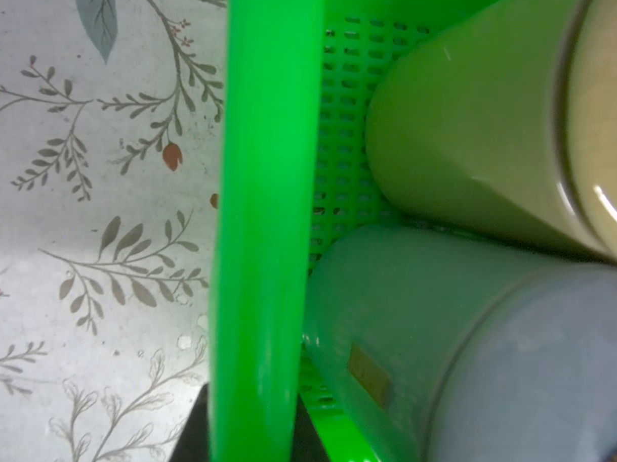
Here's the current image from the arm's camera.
Which sits closer to the camera, pixel x=612, y=35 or pixel x=175, y=215, in this frame? Answer in JSON.
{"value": "pixel x=612, y=35"}
depth of pixel x=374, y=45
Answer in inches. Round it. Answer in JSON.
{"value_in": 6}
Pixel x=225, y=282 from pixel x=175, y=215, distance? Answer in inches. Round it. Answer in JSON.
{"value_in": 4}
